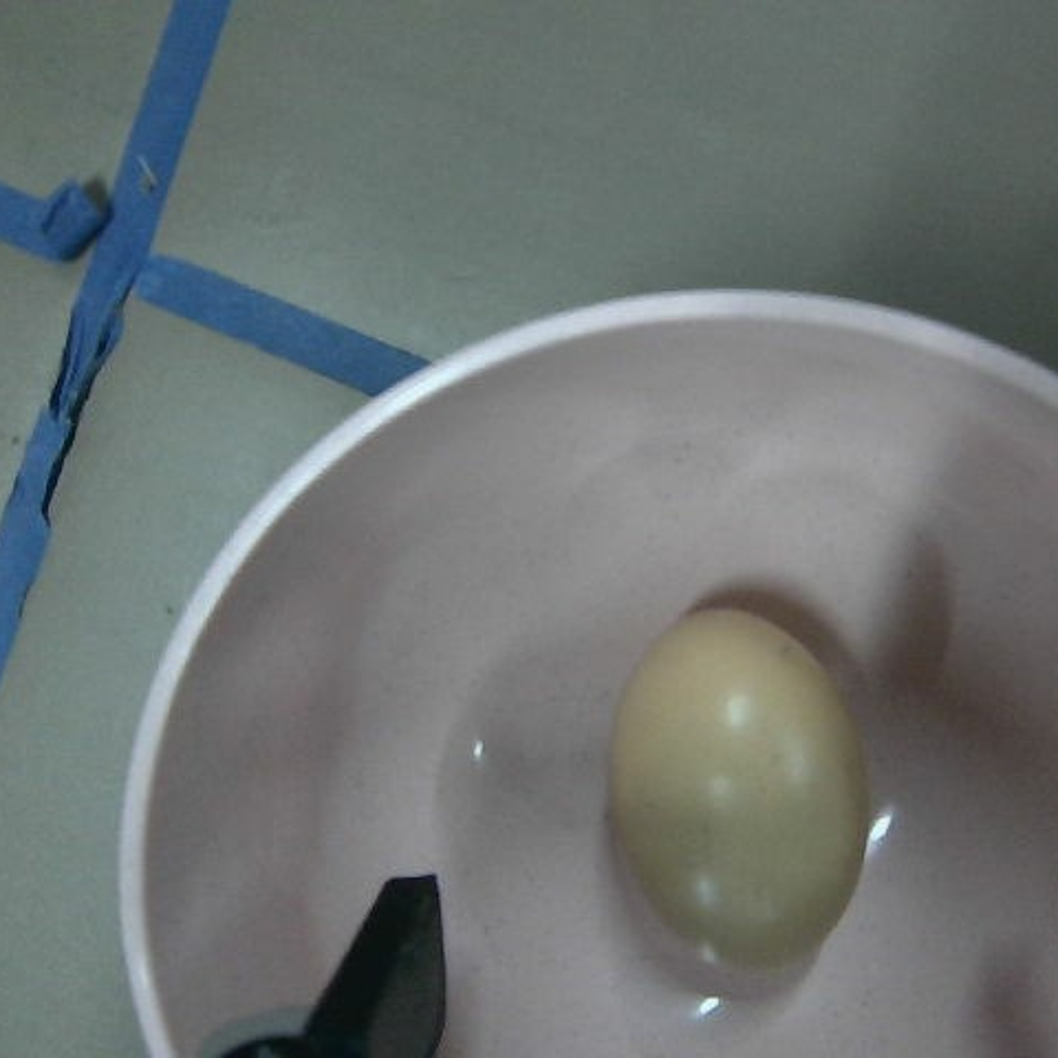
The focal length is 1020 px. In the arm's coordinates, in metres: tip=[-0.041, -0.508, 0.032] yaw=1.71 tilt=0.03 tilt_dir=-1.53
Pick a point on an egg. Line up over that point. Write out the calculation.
Egg: at (737, 799)
Spot straight below the gripper: (746, 898)
Error right in the picture ≈ -0.002 m
Error up in the picture ≈ 0.017 m
Picture right, in the arm's axes = (cos(yaw), sin(yaw)) = (cos(1.71), sin(1.71)) = (-0.139, 0.990)
Picture up, in the arm's axes = (-sin(yaw), cos(yaw)) = (-0.990, -0.139)
Move = error right × picture right + error up × picture up = -0.002 × (-0.139, 0.990) + 0.017 × (-0.990, -0.139) = (-0.017, -0.004) m
Target = tip + move = (-0.041, -0.508) + (-0.017, -0.004) = (-0.058, -0.512) m
Length of the move = √((-0.017)² + (-0.004)²) = 0.017 m
Lined up before moving (within 0.02 m)? 0.017 < 0.02, so yes
